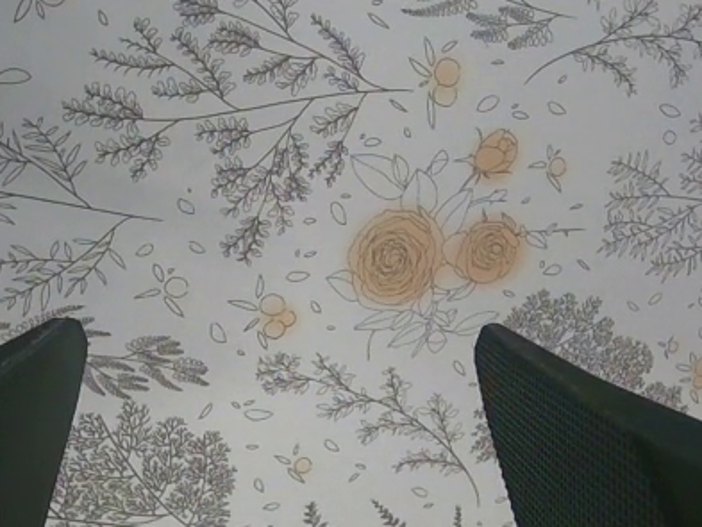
Seen from the camera, the point at (231,118) lies at a depth of 23.6 centimeters.
The point at (452,268) sits 28.5 centimeters from the camera.
From the viewpoint of this photo, the point at (190,204) is 23.9 centimeters away.
Looking at the point at (388,265) and the point at (608,324), the camera sits closer to the point at (388,265).
